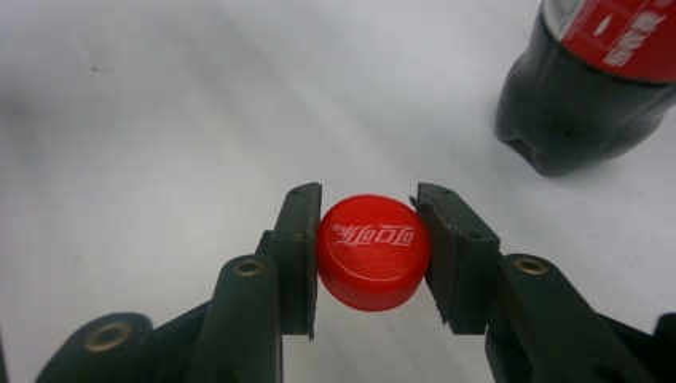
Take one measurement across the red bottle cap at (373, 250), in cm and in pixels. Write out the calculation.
Actual size ≈ 3.0 cm
Edges: (373, 195), (373, 311)
Apparent size = 311 − 195 = 116 px
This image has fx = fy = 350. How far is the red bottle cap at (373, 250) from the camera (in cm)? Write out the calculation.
Distance from the camera = focal length × actual size ÷ apparent size = 350 × 3.0 ÷ 116 = 9.1 cm
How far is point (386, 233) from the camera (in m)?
0.087
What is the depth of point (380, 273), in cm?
8.0
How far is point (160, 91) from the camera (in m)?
0.211
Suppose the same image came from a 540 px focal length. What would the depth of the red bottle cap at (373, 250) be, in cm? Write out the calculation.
Distance from the camera = focal length × actual size ÷ apparent size = 540 × 3.0 ÷ 116 = 14.0 cm
